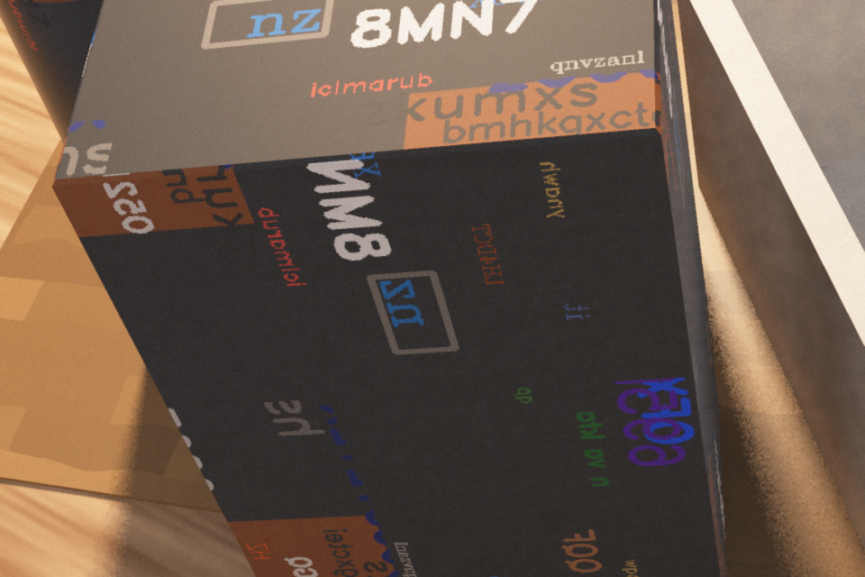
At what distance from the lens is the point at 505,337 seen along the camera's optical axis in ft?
0.992

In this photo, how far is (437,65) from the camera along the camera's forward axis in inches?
11.01

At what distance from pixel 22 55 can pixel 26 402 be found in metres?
0.114

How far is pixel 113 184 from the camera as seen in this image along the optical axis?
0.279 meters

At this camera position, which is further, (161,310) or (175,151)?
(161,310)

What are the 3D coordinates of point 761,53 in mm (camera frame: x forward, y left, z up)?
(422, -78, 56)

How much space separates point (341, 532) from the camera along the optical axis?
0.356 meters

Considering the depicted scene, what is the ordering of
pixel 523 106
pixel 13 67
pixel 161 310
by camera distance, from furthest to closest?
pixel 13 67 → pixel 161 310 → pixel 523 106

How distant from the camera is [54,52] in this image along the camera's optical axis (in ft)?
1.213

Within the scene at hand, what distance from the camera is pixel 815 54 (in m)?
0.426

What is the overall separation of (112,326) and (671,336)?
21.4 cm

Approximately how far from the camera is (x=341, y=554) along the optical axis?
1.189 feet

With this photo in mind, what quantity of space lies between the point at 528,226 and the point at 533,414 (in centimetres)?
5.1

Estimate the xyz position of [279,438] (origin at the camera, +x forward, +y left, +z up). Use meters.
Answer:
(0.331, 0.029, -0.028)

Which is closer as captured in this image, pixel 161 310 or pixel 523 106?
pixel 523 106

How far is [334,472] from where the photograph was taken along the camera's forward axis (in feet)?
1.112

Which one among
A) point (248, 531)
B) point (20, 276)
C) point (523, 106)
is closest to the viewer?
point (523, 106)

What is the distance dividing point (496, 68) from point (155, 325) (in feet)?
0.252

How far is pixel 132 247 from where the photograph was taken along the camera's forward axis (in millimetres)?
291

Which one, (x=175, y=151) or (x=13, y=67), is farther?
(x=13, y=67)

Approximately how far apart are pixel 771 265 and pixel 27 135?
9.49 inches

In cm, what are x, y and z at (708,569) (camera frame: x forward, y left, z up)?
(35.7, -5.6, -5.7)

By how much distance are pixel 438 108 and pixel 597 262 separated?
0.037 m
